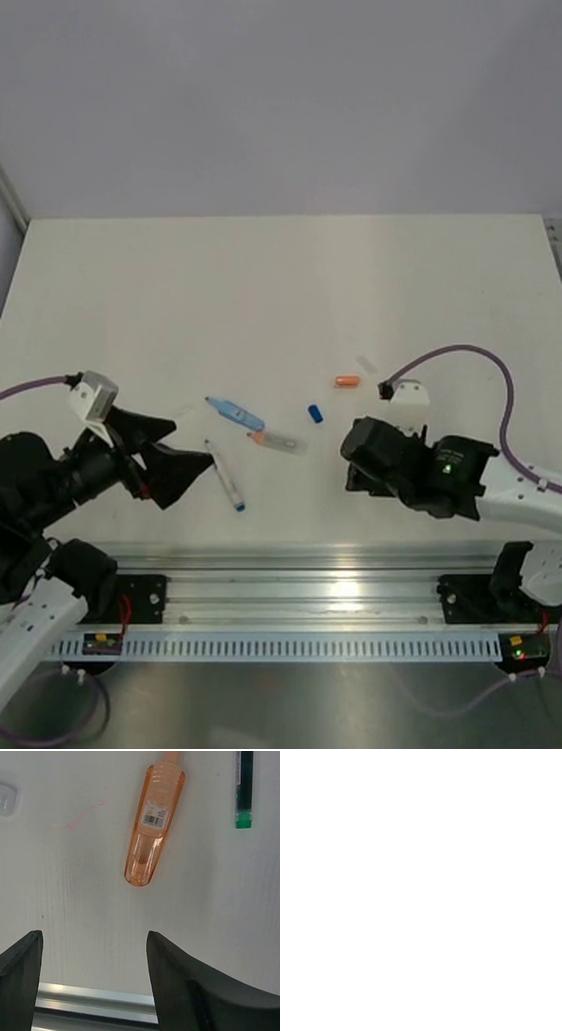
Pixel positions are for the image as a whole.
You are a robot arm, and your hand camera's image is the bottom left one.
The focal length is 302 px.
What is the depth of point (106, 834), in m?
0.229
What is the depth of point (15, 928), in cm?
26.0
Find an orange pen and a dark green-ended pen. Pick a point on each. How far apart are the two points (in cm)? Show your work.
Orange pen: at (156, 831), depth ≈ 20.9 cm
Dark green-ended pen: at (244, 770), depth ≈ 19.6 cm
Offset across the image ≈ 6.8 cm
Depth offset = 20.9 − 19.6 = 1.3 cm
Straight-line distance = √(offset across the image² + depth offset²) = √(6.8² + 1.3²) = 6.9 cm
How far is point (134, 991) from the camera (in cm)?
24.8
